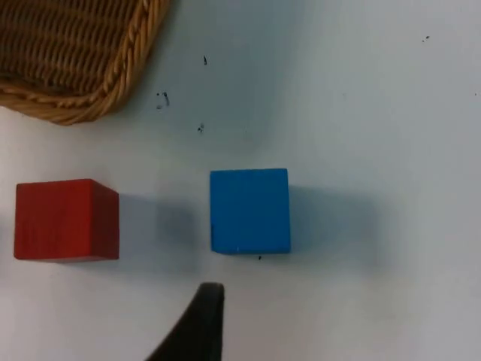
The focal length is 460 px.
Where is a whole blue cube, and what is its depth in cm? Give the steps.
Pixel: (249, 199)
Edge pixels: (249, 170), (251, 253)
Span in the image = sqrt((251 - 249)^2 + (253 - 170)^2) = 83 px
Actual span: about 5.2 cm
Distance = focal length * actual span / span in the image = 460 * 5.2 / 83 = 28.8 cm
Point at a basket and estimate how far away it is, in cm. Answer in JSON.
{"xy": [74, 54], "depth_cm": 36.4}
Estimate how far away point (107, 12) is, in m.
0.370
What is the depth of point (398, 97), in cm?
33.9
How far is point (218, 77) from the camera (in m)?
0.356
